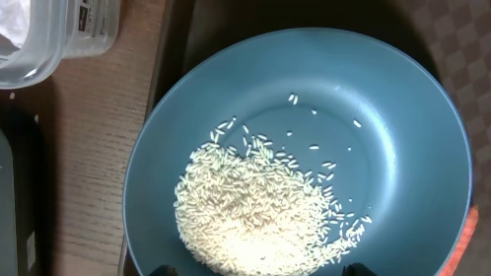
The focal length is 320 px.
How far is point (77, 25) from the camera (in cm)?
11.3
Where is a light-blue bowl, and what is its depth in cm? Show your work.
Position in the image: (354, 79)
Edge pixels: (124, 186), (470, 186)
Size in the image = 470 - 124 = 346 px
Physical size ≈ 19.9 cm
Distance from the camera = focal length × physical size / size in the image = 320 × 19.9 / 346 = 18.4 cm
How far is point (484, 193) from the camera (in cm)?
24.9
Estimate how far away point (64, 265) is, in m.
0.23
